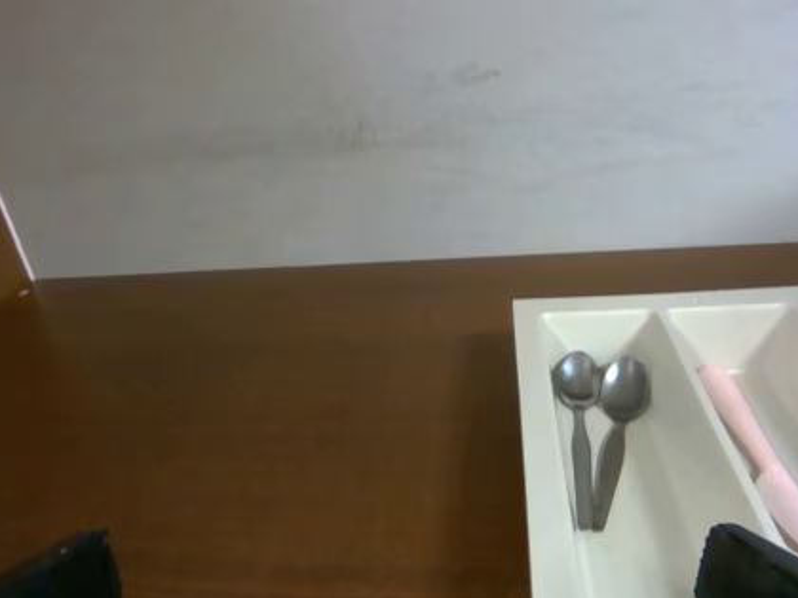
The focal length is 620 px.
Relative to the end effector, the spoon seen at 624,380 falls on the right.
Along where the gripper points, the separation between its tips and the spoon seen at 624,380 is 27 cm.
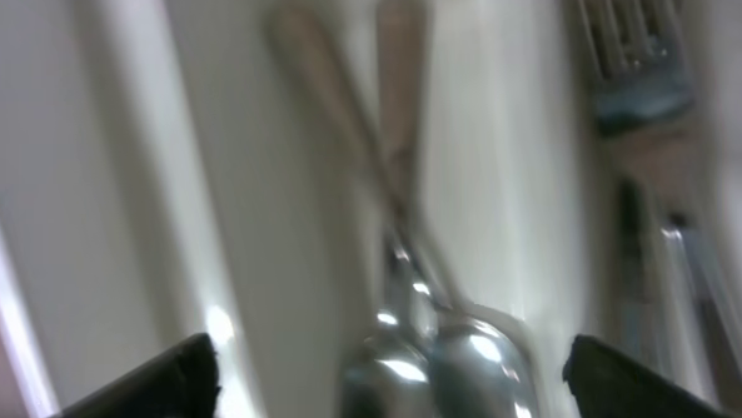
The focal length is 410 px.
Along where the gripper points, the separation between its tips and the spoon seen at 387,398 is 5 cm.
